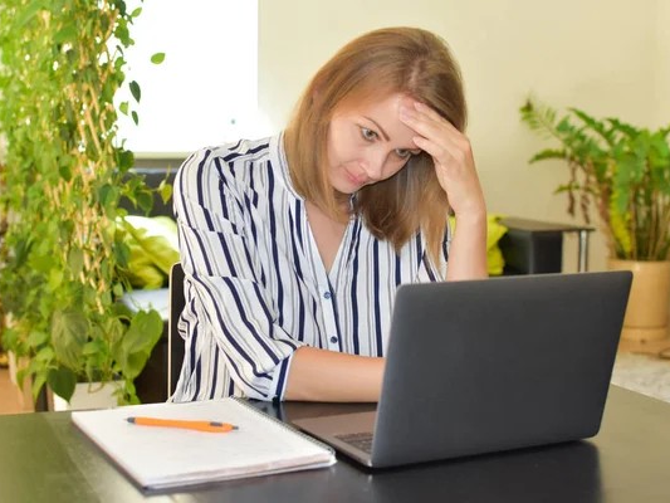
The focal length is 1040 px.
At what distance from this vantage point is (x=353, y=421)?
130cm

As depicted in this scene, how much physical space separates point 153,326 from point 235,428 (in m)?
1.47

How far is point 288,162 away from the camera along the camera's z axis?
5.95ft

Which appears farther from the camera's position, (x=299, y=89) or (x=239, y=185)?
(x=299, y=89)

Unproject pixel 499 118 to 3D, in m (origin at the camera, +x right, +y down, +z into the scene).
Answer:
(0.91, -0.74, 5.81)

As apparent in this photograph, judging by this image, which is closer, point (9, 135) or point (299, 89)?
point (9, 135)

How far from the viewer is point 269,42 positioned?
533cm

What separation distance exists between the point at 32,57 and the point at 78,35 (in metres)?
0.45

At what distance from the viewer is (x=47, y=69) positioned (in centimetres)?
258

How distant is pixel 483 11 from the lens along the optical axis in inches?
225

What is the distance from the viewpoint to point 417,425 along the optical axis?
3.67 ft

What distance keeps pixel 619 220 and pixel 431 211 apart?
3.82 meters

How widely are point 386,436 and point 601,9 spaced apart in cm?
537

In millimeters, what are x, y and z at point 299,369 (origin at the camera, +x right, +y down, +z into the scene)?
(-48, 160, 1427)

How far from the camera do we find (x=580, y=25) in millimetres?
5952

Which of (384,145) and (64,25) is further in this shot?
(64,25)

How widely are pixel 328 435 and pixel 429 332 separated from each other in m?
0.22

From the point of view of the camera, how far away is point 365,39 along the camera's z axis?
170 cm

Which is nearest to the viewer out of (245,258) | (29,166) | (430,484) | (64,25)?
(430,484)

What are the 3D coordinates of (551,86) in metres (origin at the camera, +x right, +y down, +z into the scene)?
(1.22, -0.94, 5.92)

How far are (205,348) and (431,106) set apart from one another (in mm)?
534

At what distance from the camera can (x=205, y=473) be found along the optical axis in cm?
106

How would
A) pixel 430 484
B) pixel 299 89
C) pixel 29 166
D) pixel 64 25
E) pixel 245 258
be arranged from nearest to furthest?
pixel 430 484, pixel 245 258, pixel 64 25, pixel 29 166, pixel 299 89
